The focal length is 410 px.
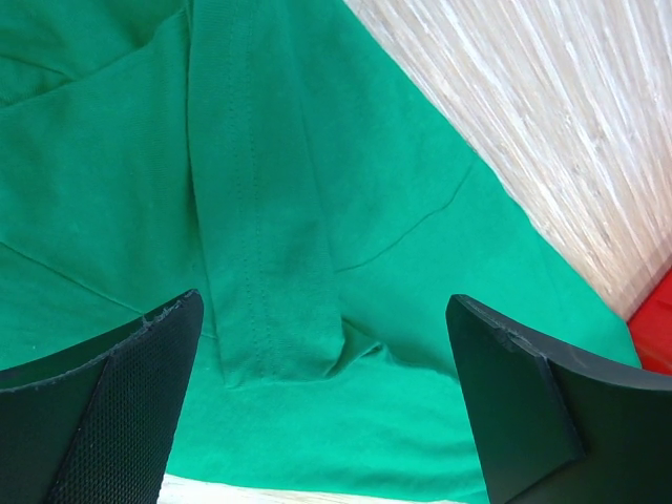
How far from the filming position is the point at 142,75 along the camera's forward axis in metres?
0.137

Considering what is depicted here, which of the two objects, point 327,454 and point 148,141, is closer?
point 148,141

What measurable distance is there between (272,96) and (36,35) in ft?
0.247

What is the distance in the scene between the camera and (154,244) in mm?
157

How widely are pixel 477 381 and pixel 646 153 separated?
0.921 feet

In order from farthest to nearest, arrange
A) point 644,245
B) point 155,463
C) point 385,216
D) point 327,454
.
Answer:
point 644,245 → point 327,454 → point 385,216 → point 155,463

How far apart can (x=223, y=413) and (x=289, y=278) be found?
0.075 m

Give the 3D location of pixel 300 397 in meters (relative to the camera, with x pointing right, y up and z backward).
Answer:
(-0.019, -0.076, -0.220)

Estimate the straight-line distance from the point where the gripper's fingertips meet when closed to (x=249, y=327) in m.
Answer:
0.055

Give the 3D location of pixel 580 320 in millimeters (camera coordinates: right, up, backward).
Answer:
(202, -55, -339)

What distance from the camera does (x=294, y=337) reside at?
20.1cm

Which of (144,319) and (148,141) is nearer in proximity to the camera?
(144,319)

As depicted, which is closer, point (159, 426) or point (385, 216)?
point (159, 426)

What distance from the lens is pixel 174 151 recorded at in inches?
5.91

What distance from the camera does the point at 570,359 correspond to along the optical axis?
88mm

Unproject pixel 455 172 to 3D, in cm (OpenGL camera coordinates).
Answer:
(6.3, 4.4, -22.0)

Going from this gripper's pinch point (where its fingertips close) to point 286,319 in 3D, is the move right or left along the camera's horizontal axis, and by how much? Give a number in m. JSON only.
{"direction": "left", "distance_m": 0.021}

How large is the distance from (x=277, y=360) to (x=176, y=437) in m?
0.059

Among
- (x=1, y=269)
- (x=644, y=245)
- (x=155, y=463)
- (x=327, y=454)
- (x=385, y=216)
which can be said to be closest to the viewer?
(x=155, y=463)

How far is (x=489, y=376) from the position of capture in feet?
0.374

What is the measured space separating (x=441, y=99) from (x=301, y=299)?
121mm

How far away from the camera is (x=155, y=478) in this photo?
11.1cm

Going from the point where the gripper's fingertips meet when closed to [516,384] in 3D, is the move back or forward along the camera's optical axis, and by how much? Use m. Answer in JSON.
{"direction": "back", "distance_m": 0.051}

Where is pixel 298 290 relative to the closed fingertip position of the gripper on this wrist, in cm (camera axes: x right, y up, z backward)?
(-1.5, 0.1, -4.6)

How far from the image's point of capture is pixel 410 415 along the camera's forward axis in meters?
0.274

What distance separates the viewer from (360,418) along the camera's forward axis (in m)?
0.252

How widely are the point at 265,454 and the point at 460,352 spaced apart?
0.465ft
